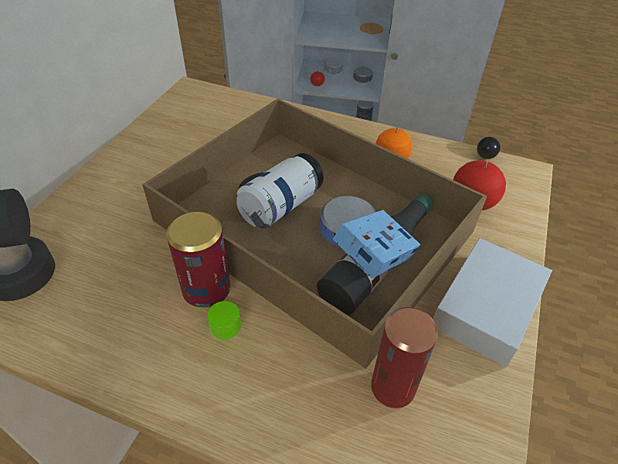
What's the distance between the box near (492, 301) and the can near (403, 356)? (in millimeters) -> About 201 mm.
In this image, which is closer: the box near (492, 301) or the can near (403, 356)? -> The can.
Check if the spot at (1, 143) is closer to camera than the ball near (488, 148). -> Yes.
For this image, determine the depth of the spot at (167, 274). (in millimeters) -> About 706 mm.
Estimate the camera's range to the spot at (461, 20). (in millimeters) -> About 1808 mm.
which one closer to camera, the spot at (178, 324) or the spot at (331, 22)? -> The spot at (178, 324).
